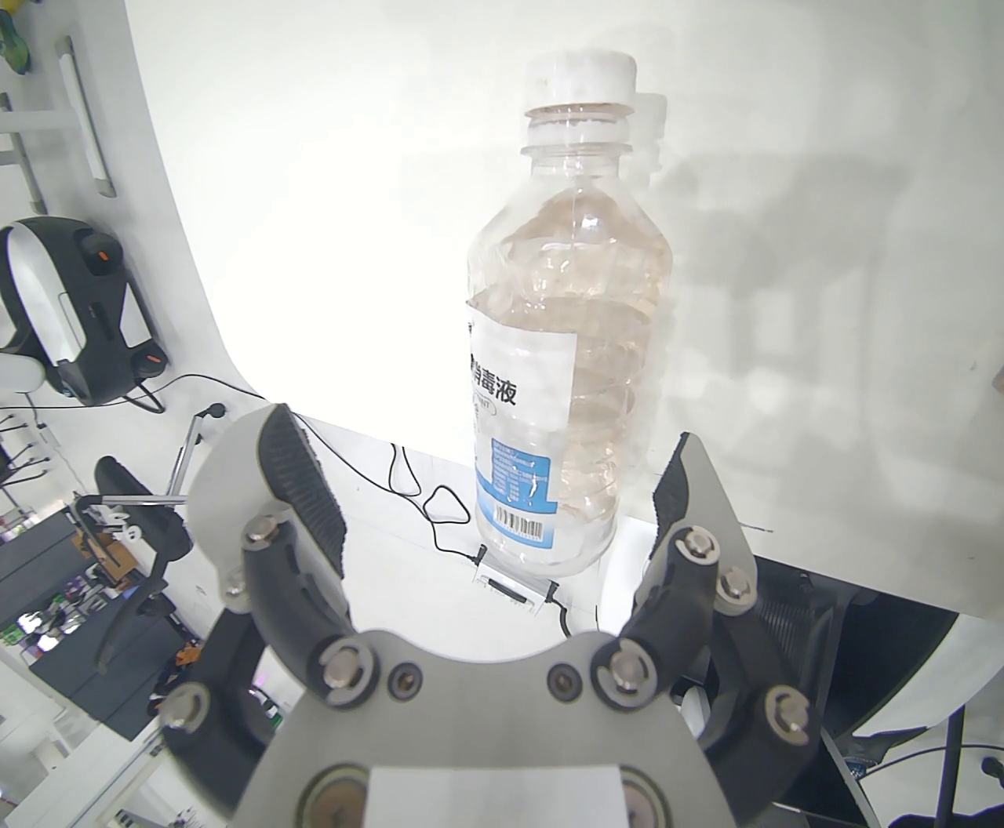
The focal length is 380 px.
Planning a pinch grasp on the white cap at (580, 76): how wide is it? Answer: 11 millimeters
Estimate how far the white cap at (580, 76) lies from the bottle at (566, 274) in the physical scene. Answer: 43 millimeters
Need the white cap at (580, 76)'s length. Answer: 25 millimeters
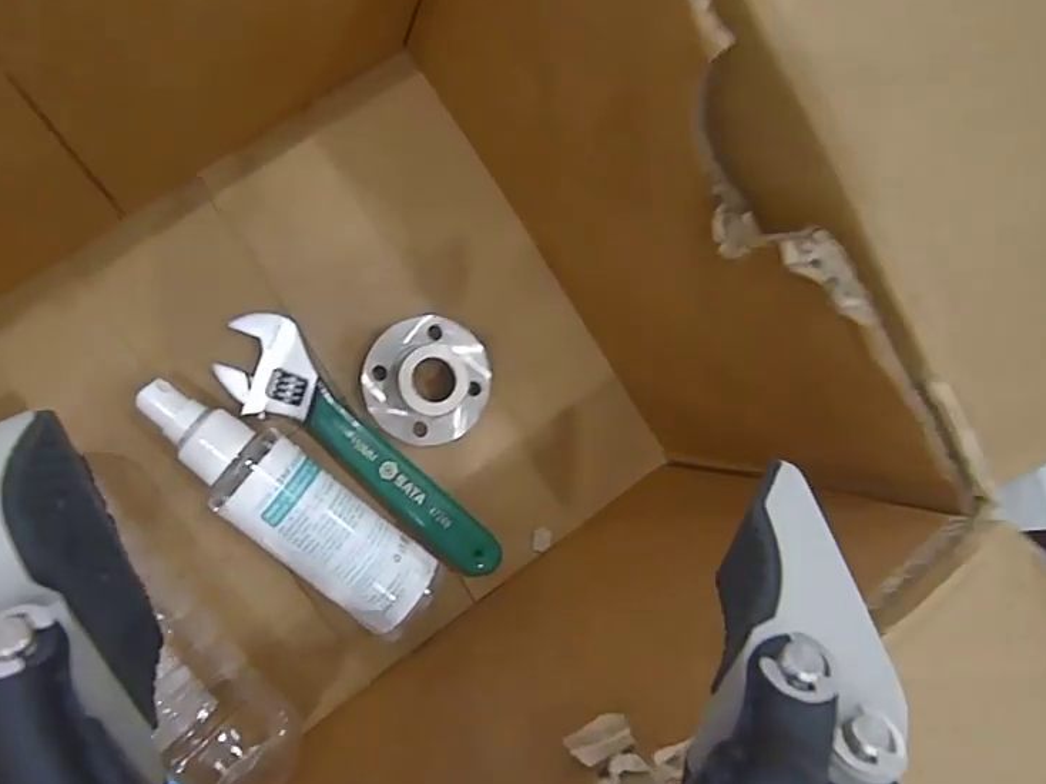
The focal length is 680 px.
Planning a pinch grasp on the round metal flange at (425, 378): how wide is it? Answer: 57 millimeters
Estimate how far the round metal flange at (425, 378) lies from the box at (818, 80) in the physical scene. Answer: 180 millimeters
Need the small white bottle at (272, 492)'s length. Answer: 136 millimeters
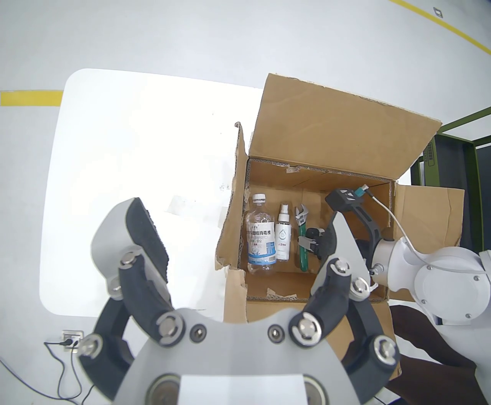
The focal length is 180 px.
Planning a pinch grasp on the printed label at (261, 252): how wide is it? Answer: 59 millimeters
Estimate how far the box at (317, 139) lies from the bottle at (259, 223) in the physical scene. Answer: 196 millimeters
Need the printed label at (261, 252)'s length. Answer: 89 millimeters
